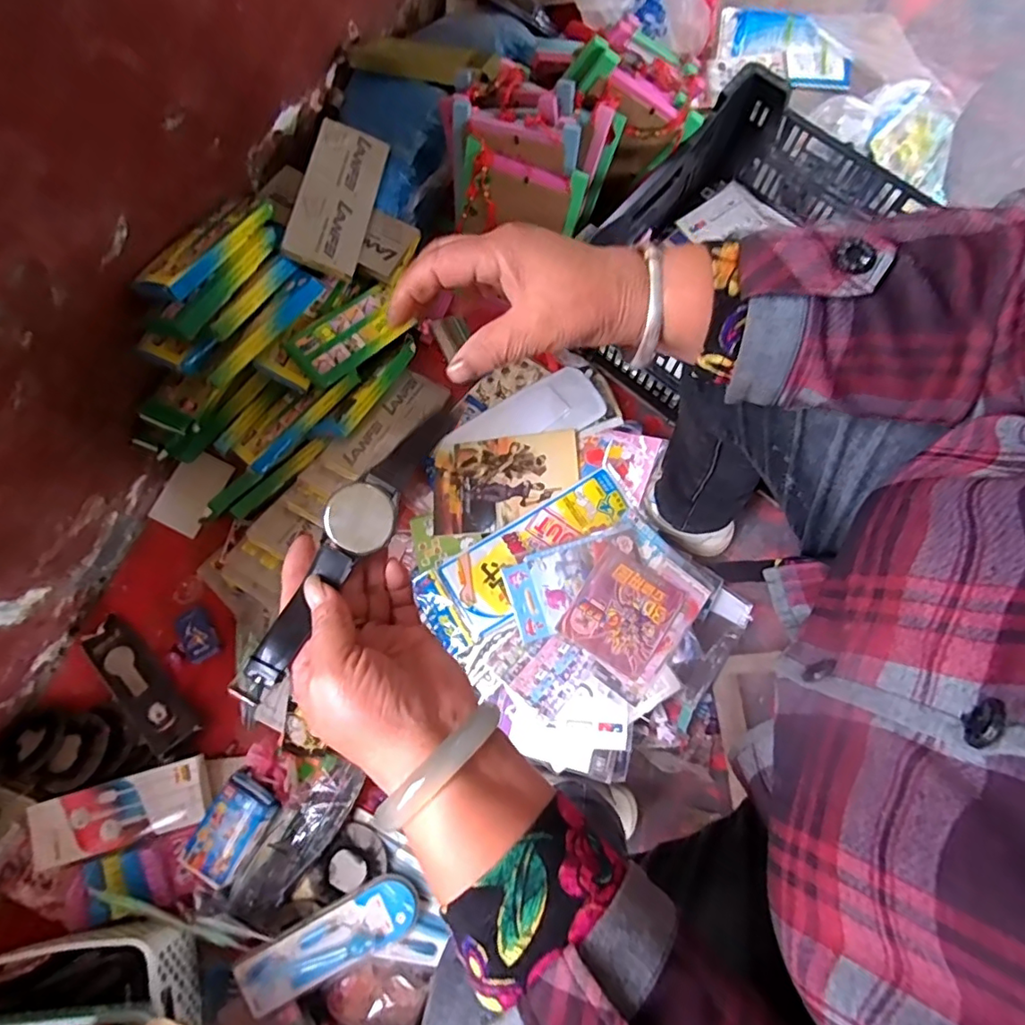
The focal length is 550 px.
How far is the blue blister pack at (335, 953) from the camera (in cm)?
63.5
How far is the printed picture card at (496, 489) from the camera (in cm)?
75.7
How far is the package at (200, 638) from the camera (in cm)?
74.9
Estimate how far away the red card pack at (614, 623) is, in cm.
66.3
